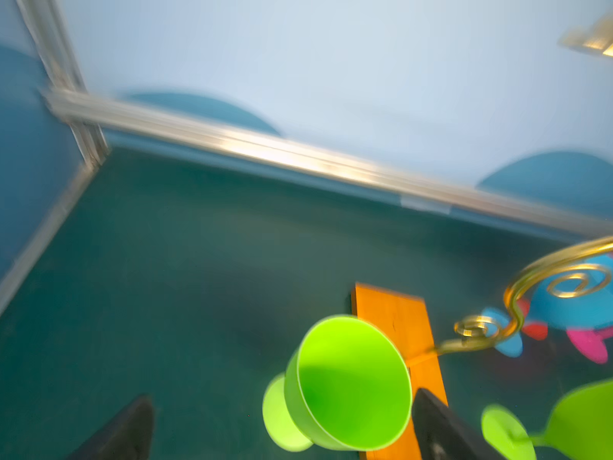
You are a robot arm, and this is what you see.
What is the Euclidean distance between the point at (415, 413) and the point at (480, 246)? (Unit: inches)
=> 24 inches
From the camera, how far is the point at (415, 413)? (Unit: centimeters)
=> 9 centimeters
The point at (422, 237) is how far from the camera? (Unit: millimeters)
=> 560 millimeters
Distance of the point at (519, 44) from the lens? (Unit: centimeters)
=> 42 centimeters
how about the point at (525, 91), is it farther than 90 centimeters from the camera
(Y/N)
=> N
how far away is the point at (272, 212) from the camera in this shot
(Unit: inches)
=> 19 inches
